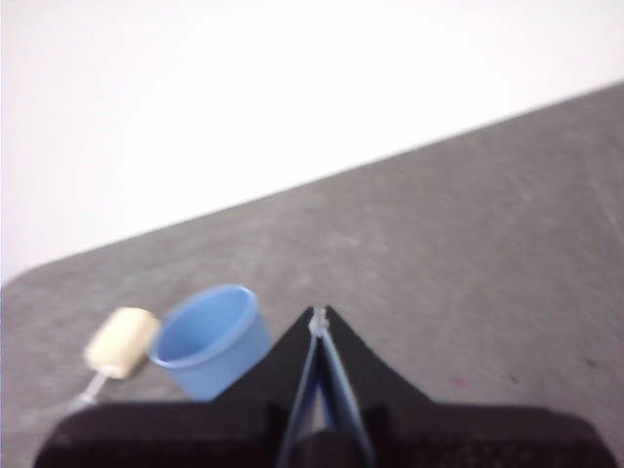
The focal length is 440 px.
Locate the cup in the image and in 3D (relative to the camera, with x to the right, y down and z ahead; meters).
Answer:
(209,339), at (-0.093, 0.090, 0.370)

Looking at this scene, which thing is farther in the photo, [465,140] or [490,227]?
[465,140]

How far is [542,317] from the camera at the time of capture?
352 mm

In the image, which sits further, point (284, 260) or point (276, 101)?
point (276, 101)

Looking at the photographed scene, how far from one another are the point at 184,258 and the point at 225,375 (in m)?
0.444

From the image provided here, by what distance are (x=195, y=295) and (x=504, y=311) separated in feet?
1.297

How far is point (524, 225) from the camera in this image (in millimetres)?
465

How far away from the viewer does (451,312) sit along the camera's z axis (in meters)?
0.394

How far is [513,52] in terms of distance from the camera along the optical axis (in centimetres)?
68.7

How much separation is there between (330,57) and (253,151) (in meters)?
0.213

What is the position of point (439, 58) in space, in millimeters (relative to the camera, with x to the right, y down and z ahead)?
(190, -278, 702)

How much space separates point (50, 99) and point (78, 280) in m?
0.328

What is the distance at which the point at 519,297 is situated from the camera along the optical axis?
1.242 feet

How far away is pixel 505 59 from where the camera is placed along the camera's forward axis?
2.275 feet

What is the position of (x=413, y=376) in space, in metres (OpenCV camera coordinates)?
(0.074, 0.114, 0.349)

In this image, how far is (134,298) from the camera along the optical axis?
655 mm

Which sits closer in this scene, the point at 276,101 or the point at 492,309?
the point at 492,309

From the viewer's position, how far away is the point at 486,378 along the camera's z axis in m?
0.322
